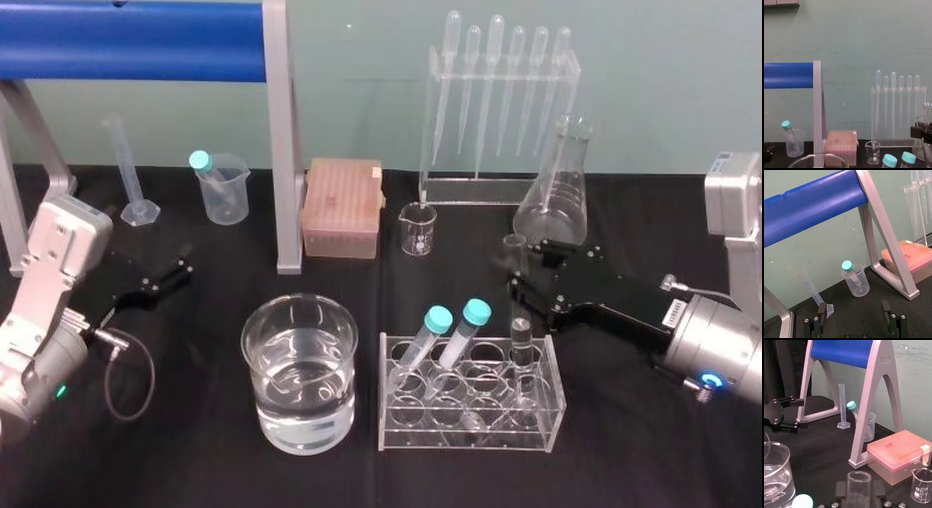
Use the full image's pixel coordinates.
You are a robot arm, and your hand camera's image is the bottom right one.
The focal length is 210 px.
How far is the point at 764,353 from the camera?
0.989m

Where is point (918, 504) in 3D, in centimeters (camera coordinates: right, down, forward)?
(12.2, 13.9, 35.6)

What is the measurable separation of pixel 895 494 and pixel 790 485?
0.191 m

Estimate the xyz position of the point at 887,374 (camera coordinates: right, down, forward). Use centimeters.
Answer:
(7.9, -10.0, 40.7)

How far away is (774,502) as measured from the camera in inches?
11.02

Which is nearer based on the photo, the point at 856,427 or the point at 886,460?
the point at 886,460

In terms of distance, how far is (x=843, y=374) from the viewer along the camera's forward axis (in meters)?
1.166

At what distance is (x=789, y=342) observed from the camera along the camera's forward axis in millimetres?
906

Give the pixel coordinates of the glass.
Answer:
(859,483)

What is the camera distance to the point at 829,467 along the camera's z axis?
18.04 inches

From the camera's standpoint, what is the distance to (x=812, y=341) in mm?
581

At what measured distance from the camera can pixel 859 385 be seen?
1070 mm

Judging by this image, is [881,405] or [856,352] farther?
[881,405]

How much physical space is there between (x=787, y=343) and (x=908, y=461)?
76.6 centimetres

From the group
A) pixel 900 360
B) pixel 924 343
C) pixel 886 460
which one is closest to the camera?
pixel 886 460

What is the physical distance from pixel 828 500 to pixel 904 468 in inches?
6.10

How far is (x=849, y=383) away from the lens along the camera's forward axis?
3.747 feet

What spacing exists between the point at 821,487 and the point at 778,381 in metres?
0.807
